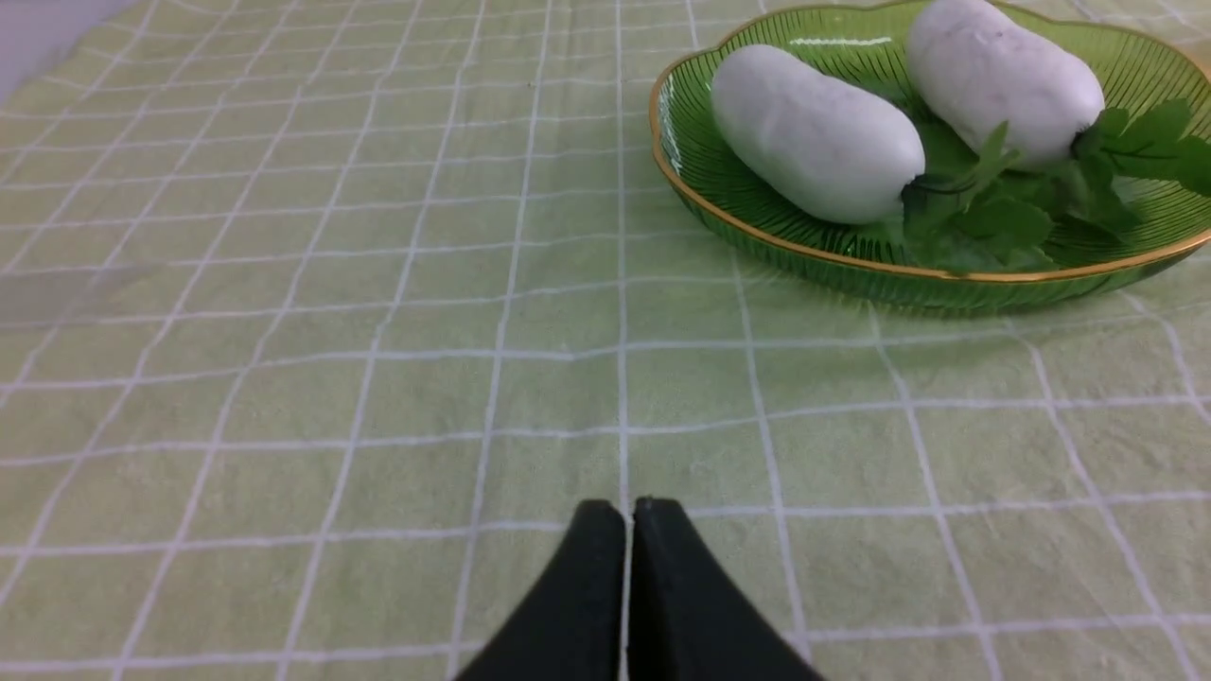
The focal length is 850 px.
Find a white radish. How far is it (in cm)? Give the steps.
Position in the image: (817, 135)
Opposite edges: (783, 195), (841, 80)
Size in pixels = √((841 − 783)² + (195 − 80)²) = 129 px
Real size ≈ 5.1 cm
Depth = focal length × real size / size in pixels = 850 × 5.1 / 129 = 33.6 cm
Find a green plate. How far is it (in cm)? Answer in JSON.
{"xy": [847, 39], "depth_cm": 44.6}
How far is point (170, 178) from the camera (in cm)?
45.4
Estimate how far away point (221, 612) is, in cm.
25.3
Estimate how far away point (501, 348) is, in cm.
33.1
